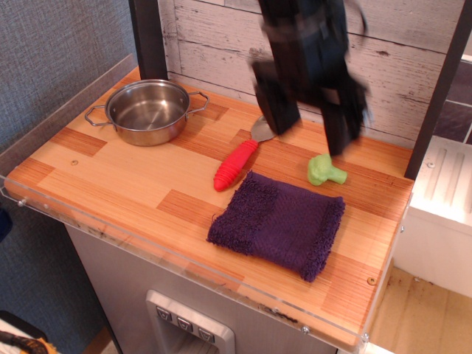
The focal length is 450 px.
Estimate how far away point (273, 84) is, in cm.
35.7
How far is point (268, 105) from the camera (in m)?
0.357
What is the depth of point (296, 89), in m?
0.320
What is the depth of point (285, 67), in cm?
31.4
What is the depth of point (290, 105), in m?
0.378
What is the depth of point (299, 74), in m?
0.309
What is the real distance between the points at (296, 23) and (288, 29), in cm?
0.7
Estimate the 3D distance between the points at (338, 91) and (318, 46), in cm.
3.4
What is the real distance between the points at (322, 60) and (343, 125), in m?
0.048
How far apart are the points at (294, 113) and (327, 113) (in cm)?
7.0
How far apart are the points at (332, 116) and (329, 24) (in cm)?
6.2
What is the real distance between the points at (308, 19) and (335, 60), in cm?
5.0
